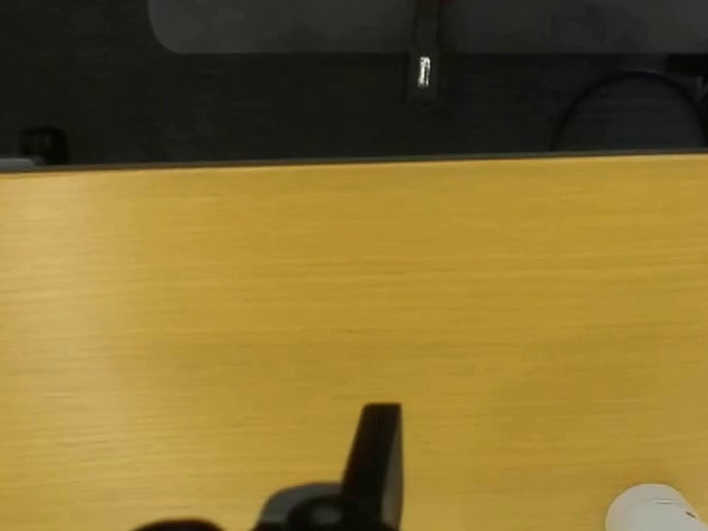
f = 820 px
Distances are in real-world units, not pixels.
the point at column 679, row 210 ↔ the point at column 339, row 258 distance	21 centimetres
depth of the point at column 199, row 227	50 centimetres
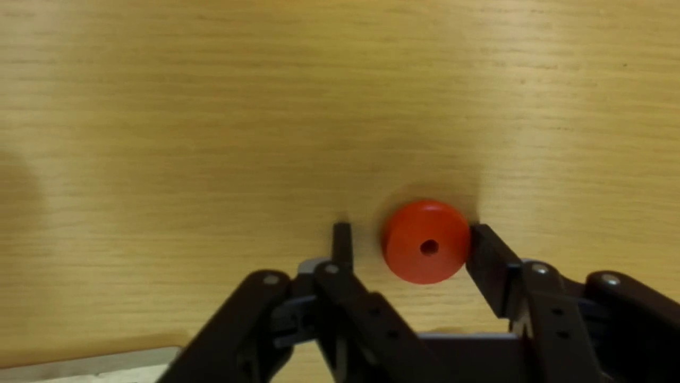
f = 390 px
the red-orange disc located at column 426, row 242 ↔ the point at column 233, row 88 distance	10 centimetres
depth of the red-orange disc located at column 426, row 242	17 centimetres
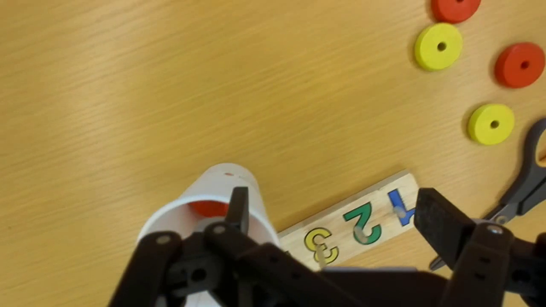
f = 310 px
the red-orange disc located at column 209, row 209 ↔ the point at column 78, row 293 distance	18 centimetres
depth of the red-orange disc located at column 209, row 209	29 centimetres
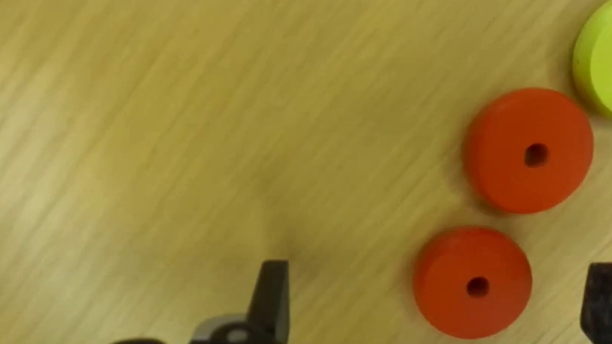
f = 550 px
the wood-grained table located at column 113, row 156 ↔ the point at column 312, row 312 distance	8 centimetres
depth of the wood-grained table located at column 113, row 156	16 centimetres
